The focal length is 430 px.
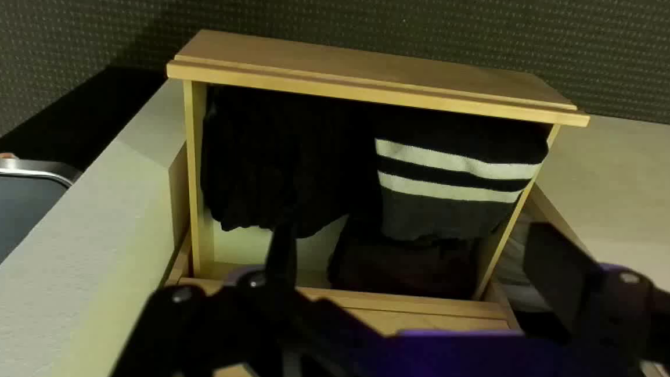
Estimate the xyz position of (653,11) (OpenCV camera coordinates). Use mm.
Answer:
(956, -530, 1297)

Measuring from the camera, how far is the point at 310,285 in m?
0.950

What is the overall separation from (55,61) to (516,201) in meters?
1.332

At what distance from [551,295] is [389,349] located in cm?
8.6

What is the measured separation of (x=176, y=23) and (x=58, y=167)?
0.666 metres

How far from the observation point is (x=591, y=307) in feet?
0.334

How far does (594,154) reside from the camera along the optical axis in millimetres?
1190

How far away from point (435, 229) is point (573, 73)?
0.977m

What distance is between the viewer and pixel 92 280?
521mm

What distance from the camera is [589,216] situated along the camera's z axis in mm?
894

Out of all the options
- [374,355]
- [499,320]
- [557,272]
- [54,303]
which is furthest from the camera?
[499,320]

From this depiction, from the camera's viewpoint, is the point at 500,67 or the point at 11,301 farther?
the point at 500,67

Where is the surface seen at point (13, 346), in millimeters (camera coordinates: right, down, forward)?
(-329, 162, 431)

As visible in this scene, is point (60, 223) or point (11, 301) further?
point (60, 223)

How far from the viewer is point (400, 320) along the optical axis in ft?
2.670

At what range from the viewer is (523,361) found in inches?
3.48

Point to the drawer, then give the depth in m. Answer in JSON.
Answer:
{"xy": [377, 66], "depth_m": 0.736}

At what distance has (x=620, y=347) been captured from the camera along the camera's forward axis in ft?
0.276
